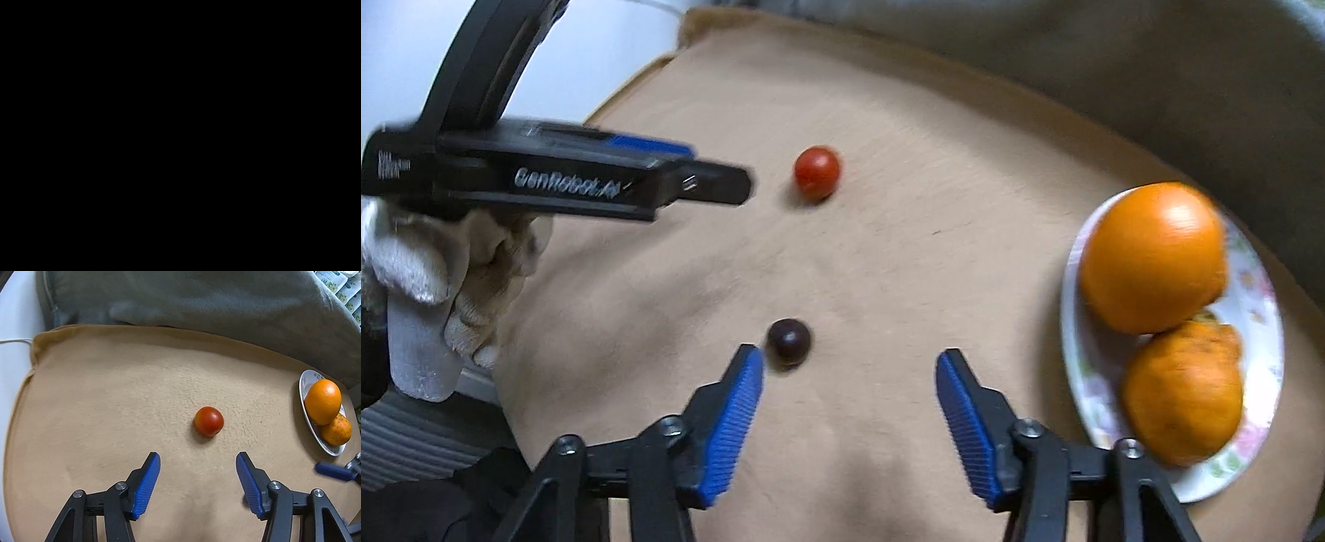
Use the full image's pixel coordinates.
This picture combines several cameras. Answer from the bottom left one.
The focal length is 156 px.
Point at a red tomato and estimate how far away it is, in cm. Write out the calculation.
Pixel: (208, 421)
Edges: (197, 411), (219, 432)
Size in pixels = sqrt((219 - 197)^2 + (432 - 411)^2) = 30 px
True size ≈ 3.3 cm
Depth = focal length * true size / size in pixels = 156 * 3.3 / 30 = 17.2 cm
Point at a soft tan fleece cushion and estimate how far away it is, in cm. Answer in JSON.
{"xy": [100, 403], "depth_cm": 16.2}
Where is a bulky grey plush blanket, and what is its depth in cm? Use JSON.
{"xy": [201, 289], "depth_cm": 14.9}
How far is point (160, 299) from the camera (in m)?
0.157
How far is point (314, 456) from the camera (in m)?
0.209
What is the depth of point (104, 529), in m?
0.109
